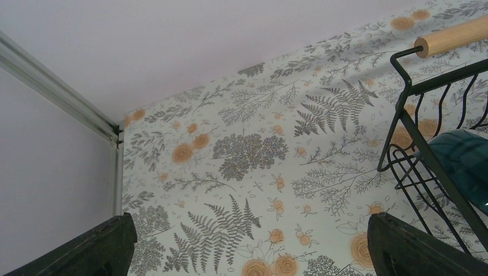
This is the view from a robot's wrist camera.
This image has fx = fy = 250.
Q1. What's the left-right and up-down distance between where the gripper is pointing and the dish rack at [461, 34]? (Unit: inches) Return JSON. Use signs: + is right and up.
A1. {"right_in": 6.7, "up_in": 2.5}

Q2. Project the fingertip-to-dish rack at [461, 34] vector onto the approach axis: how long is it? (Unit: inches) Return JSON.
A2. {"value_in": 5.7}

